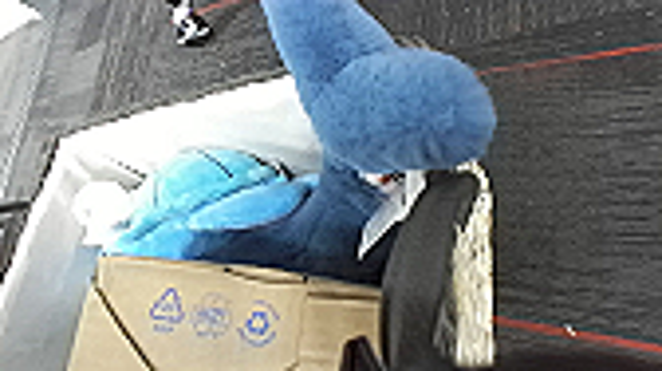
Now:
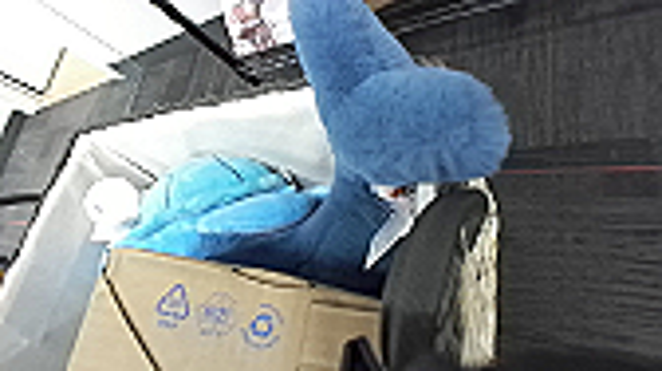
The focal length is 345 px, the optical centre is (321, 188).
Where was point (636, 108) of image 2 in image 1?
out of view
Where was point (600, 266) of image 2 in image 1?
[575, 183]
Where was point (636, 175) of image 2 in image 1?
[626, 59]
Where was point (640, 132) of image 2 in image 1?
[632, 1]
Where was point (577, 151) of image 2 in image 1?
[550, 37]
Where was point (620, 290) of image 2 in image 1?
[599, 212]
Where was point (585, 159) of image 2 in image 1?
[559, 46]
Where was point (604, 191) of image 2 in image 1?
[584, 85]
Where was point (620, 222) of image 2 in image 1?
[603, 124]
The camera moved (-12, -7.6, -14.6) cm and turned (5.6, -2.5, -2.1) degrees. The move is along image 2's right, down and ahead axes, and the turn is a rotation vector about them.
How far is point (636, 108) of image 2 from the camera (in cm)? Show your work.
Match in image 1: out of view, so can't triangulate
Estimated depth ≈ 56.1 cm
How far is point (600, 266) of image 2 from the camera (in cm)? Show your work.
Match in image 1: (575, 183)
Lens distortion: small
With the camera's turn undone = (575, 183) rotated by (-5.6, 2.5, 2.1) degrees = (600, 227)
Shift in y = 227 − 266 = -39 px
Pixels from centre = 227 − 188 = 39 px
Depth = (focal length × move down − pixels from centre × move ahead) / shift = (345 × (-7.6) − 39 × (-14.6)) / (-39) = (-2622 − (-569.4)) / (-39) = -2052.6 / (-39) = 52.6 cm
